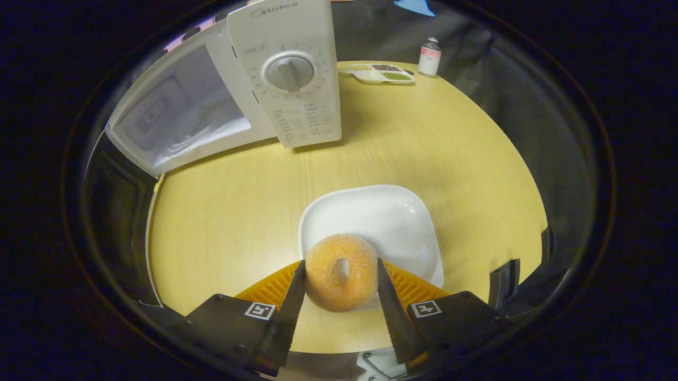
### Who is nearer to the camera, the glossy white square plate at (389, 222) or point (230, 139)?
The glossy white square plate at (389, 222), I think.

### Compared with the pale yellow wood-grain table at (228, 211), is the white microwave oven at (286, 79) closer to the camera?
Yes.

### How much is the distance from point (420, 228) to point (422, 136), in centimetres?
Close to 15.8 centimetres.

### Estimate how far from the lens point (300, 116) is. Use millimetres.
I'd estimate 163 millimetres.

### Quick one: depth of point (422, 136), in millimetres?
222 millimetres.

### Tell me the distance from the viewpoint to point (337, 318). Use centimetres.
Roughly 13.4 centimetres from the viewpoint.

